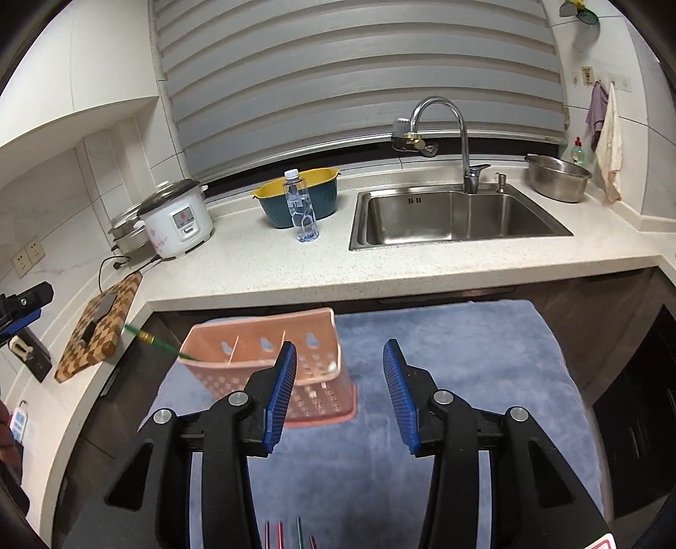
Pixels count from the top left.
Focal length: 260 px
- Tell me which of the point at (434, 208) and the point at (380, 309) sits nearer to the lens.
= point at (380, 309)
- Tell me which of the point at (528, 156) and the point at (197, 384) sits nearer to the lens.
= point at (197, 384)
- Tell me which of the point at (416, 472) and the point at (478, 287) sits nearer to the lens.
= point at (416, 472)
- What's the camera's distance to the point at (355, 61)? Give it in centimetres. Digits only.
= 67.9
